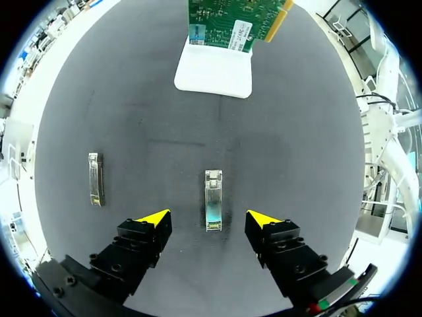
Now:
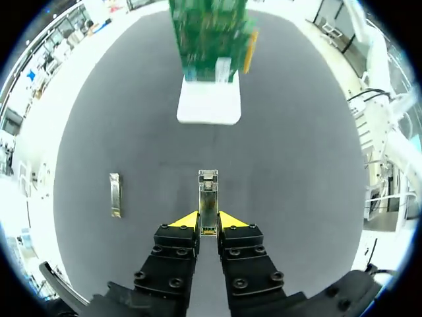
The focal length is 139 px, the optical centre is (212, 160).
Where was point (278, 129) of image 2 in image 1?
[291, 113]
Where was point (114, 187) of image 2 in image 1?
[92, 170]
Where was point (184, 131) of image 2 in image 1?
[181, 103]
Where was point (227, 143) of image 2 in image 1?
[234, 121]
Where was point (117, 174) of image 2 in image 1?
[96, 154]
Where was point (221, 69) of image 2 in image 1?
[238, 33]
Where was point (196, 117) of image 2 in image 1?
[198, 87]
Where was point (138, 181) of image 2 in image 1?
[122, 163]
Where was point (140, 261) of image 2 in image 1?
hidden
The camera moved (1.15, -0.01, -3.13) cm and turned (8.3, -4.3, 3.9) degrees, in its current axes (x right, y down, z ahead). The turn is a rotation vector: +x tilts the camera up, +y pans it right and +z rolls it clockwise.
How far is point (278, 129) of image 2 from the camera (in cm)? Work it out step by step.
Match in image 1: (291, 113)
Lens distortion: too large to triangulate
Estimated depth: about 17.2 cm
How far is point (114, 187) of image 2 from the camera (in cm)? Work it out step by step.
Match in image 1: (92, 170)
Lens distortion: too large to triangulate
Estimated depth: about 14.8 cm
